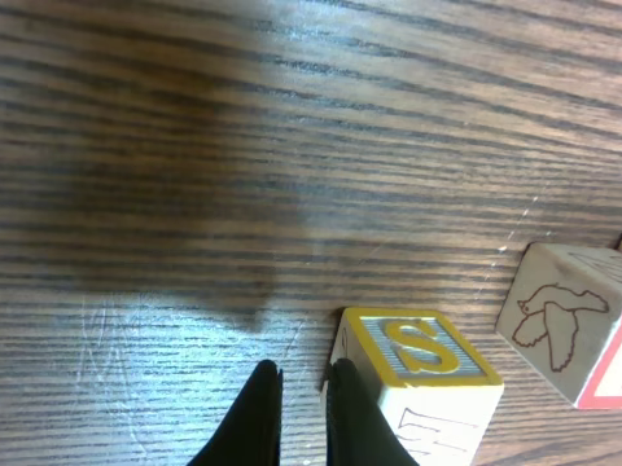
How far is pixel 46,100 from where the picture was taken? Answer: It's about 3.0 in away.
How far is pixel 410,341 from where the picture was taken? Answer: It's about 4.0 in away.
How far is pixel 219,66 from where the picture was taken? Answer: It's about 3.2 in away.
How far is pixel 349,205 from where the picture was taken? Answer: It's about 3.9 in away.
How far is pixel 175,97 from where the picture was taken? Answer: It's about 3.2 in away.
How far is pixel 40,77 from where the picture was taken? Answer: It's about 2.9 in away.
